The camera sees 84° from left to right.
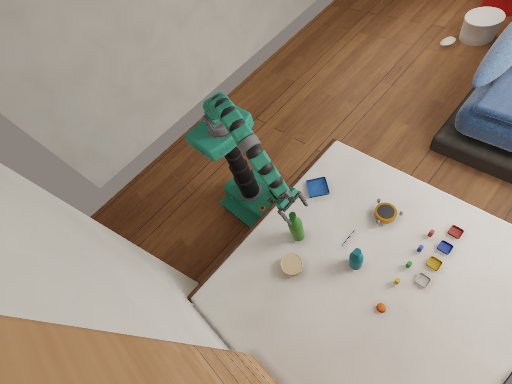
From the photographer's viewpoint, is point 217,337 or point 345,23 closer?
point 217,337

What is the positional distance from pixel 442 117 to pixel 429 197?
1588 mm

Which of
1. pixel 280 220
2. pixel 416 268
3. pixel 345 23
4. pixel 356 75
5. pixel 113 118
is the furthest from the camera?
pixel 345 23

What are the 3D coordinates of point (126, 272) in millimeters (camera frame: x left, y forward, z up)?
(496, 1087, -309)

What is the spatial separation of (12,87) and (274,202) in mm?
2414

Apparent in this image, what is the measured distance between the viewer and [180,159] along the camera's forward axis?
3.177m

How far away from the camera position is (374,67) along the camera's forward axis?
3197 millimetres

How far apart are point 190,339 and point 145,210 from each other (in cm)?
211.8

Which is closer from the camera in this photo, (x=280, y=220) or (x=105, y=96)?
(x=280, y=220)

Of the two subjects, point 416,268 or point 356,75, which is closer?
point 416,268

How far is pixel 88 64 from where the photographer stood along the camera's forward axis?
100.34 inches

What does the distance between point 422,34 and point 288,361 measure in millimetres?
3733

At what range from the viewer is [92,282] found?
77.8 centimetres

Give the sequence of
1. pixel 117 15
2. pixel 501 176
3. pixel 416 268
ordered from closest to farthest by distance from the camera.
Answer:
pixel 416 268
pixel 501 176
pixel 117 15

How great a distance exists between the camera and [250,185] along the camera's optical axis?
88.21 inches

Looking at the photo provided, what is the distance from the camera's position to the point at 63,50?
2.370 metres

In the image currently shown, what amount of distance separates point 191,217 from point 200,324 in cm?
151.0

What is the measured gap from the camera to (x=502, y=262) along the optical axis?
126.8 centimetres

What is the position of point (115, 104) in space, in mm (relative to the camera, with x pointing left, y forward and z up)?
(1434, 2895, 893)

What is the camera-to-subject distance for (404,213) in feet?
4.871

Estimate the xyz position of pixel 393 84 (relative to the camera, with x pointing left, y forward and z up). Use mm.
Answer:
(-1453, 2999, 1136)

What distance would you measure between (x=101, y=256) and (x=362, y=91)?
9.712 feet

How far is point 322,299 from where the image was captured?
136.5 cm
